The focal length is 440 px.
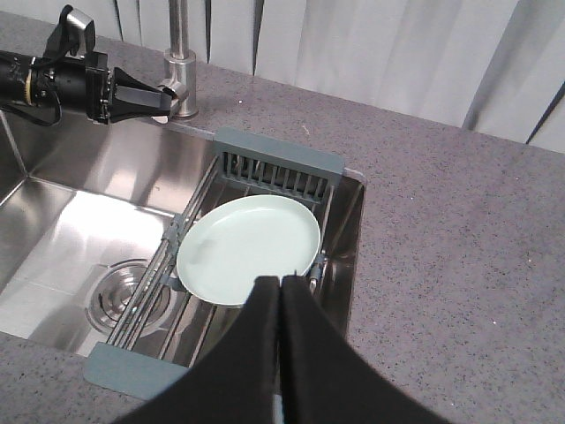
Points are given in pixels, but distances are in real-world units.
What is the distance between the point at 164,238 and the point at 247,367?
0.46 meters

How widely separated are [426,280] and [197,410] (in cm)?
48.3

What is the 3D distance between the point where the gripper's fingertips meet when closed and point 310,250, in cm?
41.0

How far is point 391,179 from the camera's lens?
2.025 feet

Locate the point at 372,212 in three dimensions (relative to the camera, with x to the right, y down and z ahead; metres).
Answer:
(0.116, 0.017, 0.569)

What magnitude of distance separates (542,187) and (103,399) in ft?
2.05

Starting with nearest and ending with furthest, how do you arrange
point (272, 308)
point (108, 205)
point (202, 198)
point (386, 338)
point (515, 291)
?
point (272, 308) < point (386, 338) < point (515, 291) < point (202, 198) < point (108, 205)

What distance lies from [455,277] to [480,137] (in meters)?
0.30

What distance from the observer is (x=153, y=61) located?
28.99 inches

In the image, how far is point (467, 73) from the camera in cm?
66.1

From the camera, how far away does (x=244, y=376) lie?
71 mm

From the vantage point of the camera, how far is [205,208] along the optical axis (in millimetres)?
617

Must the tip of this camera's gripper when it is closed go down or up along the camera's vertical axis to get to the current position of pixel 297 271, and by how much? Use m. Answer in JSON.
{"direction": "down", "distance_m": 0.054}

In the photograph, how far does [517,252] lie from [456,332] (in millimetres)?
161

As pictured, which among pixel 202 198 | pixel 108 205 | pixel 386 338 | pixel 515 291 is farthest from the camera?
pixel 108 205

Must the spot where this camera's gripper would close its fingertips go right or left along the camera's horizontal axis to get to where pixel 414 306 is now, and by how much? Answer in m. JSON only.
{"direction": "right", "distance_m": 0.143}

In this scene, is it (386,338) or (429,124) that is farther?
(429,124)

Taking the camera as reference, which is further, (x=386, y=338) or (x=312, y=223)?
(x=312, y=223)

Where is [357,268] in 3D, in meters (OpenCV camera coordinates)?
(0.086, 0.081, 0.504)

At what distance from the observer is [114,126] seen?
666mm

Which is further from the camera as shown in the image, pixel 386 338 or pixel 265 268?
pixel 265 268

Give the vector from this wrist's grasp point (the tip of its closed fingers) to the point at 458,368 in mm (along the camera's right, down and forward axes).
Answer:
(173, 137, 314)

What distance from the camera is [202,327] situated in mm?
529

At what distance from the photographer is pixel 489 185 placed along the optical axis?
0.63 meters

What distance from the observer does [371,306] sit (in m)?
0.47

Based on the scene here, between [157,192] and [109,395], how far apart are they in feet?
1.34

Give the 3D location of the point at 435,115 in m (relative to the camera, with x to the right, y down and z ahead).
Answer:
(0.252, -0.138, 0.723)
